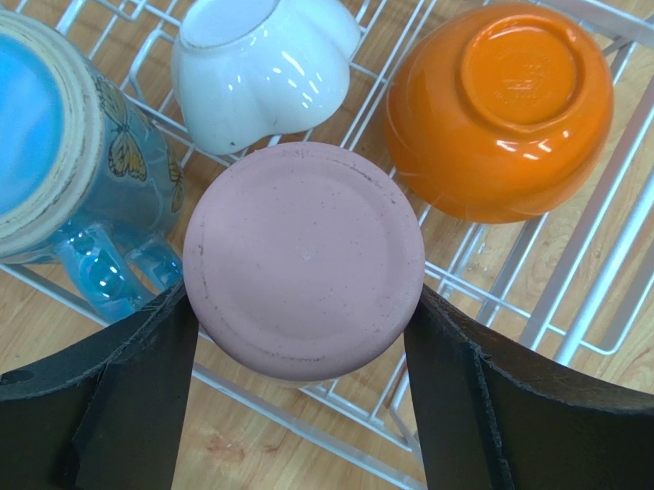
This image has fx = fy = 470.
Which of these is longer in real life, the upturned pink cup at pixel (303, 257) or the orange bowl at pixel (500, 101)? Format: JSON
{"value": "orange bowl"}

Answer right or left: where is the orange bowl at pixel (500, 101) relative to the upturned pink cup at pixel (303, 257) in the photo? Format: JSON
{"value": "right"}

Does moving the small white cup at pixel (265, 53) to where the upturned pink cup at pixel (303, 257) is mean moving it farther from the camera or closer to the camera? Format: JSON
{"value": "closer"}

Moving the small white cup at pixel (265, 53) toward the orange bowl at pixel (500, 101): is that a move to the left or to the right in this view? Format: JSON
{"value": "right"}

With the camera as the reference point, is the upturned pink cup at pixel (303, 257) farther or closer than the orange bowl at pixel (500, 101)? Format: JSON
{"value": "closer"}

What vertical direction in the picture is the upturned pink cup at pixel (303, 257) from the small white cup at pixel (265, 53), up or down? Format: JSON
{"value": "down"}

